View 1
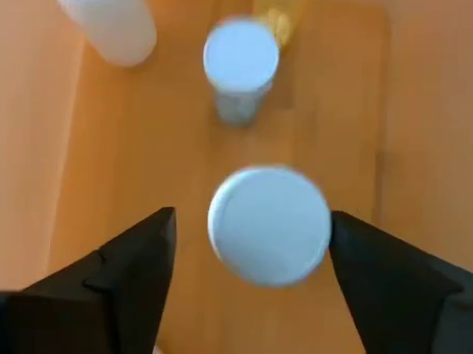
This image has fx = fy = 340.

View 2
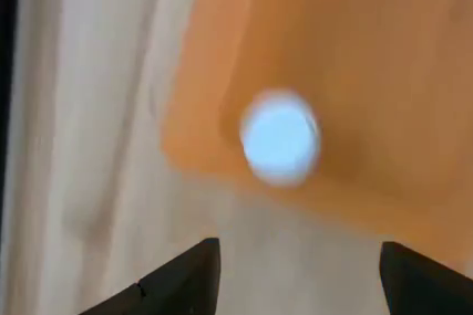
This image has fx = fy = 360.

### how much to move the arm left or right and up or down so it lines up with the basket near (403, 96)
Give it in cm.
7.2 cm right / 3.9 cm up

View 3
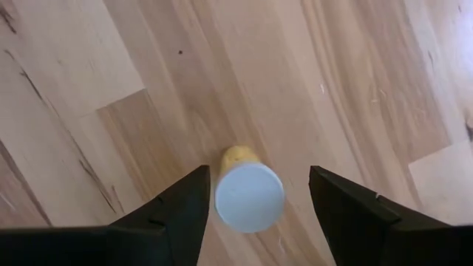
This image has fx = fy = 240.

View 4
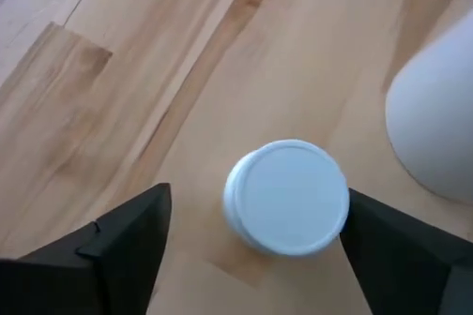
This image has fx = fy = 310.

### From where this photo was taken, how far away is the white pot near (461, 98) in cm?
12.0 cm

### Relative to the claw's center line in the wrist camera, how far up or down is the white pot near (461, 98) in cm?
3.3 cm up

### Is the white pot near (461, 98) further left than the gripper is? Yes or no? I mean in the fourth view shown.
no

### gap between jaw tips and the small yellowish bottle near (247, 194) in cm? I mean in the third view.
2.2 cm

